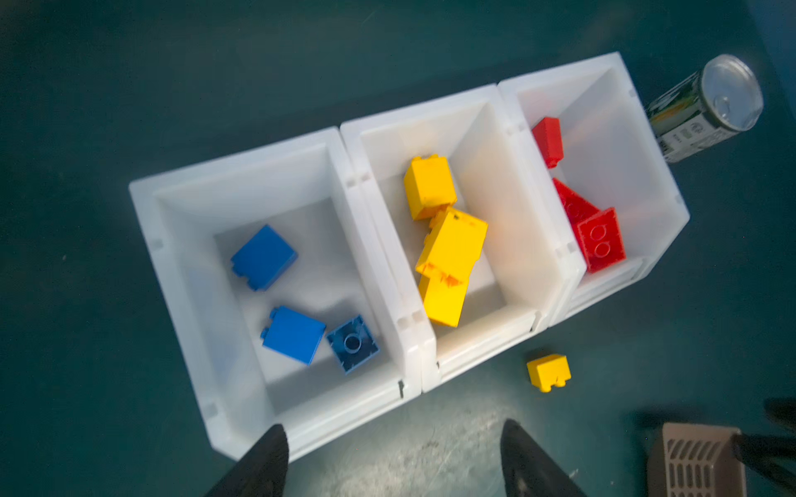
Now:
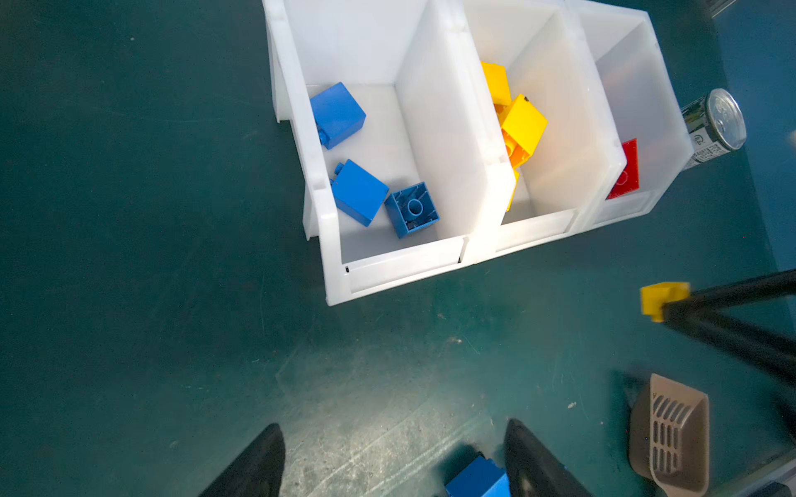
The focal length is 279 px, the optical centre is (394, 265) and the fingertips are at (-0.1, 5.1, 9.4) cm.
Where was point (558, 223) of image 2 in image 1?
[518, 328]
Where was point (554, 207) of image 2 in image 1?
[519, 299]
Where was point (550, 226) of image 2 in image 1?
[509, 333]
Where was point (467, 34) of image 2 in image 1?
[371, 181]
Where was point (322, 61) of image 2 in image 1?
[241, 215]
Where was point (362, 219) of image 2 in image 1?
[302, 361]
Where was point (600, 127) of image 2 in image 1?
[549, 229]
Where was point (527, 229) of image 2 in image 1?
[477, 347]
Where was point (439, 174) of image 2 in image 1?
[373, 306]
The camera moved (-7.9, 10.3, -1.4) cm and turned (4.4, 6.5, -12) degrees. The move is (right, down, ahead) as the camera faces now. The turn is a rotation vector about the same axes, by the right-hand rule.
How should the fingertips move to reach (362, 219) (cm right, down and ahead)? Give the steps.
In image 1: (302, 361)
Lens distortion: small
With the camera's turn undone = (302, 361) rotated by (-4.4, -6.5, 12) degrees = (240, 364)
Shift in y = 364 - 219 = 145 px
Pixels from centre = 364 - 265 = 99 px
Depth = (focal length * move down - pixels from centre * move ahead) / shift = (279 * 10.3 - 99 * (-1.4)) / 145 = (2873.7 - (-138.6)) / 145 = 3012.3 / 145 = 20.8 cm
Right of the camera ≈ -2.3 cm
Down from the camera ≈ -3.2 cm
From the fingertips = (right, down, depth) - fingertips = (-2.3, -3.2, 20.8) - (-0.1, 5.1, 9.4) = (-2.2, -8.3, 11.4) cm
If I closed now, would that point be between the fingertips? no
